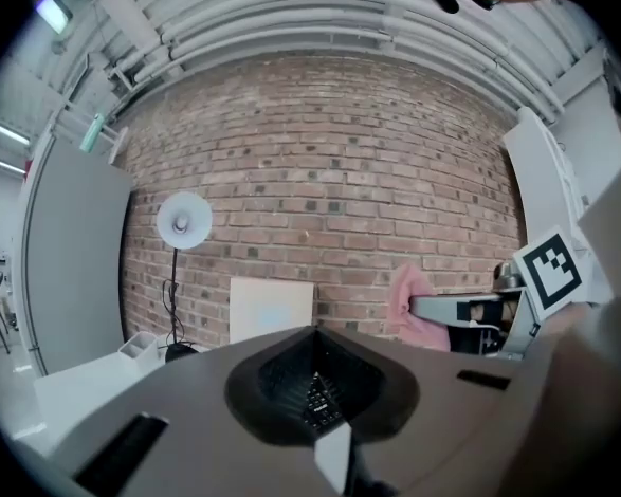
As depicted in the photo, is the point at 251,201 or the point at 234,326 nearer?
the point at 234,326

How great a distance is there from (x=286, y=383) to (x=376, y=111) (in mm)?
919

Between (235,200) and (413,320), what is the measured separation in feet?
2.113

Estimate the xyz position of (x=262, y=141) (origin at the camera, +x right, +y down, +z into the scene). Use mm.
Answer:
(-202, -453, 587)

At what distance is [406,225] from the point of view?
522 millimetres

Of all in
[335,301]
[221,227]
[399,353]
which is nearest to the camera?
[399,353]

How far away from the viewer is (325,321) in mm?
510

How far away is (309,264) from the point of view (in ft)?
1.749

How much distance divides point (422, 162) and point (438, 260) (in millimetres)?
412

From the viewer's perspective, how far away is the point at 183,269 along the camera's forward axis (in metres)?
0.564

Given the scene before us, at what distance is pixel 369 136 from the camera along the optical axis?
559mm

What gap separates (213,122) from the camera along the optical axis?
0.620m

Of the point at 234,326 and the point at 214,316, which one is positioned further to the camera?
the point at 214,316

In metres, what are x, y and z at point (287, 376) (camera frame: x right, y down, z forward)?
(-0.013, 0.070, 0.072)

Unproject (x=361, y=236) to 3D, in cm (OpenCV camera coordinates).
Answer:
(17.4, -4.2, 53.0)

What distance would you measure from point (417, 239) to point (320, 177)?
0.426 m

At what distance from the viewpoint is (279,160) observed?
1.884 ft

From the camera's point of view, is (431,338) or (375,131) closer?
(431,338)

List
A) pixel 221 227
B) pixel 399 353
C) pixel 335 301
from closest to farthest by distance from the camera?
pixel 399 353 < pixel 335 301 < pixel 221 227

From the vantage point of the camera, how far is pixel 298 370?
0.268 ft

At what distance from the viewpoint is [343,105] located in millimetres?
580

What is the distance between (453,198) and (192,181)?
1140 millimetres

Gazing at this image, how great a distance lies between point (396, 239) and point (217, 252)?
659 millimetres
